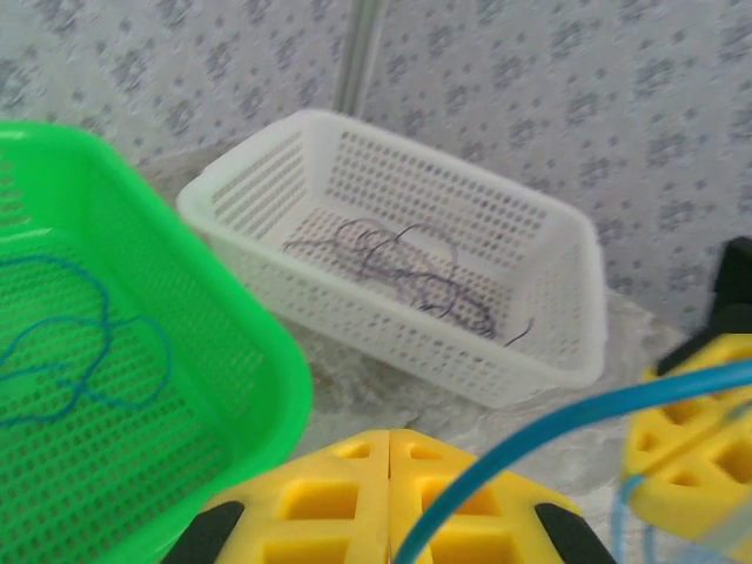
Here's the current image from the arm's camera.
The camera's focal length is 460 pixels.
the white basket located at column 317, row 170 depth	54.6 cm.
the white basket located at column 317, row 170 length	35.0 cm.
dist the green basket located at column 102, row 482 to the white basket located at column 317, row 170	37.9 cm.
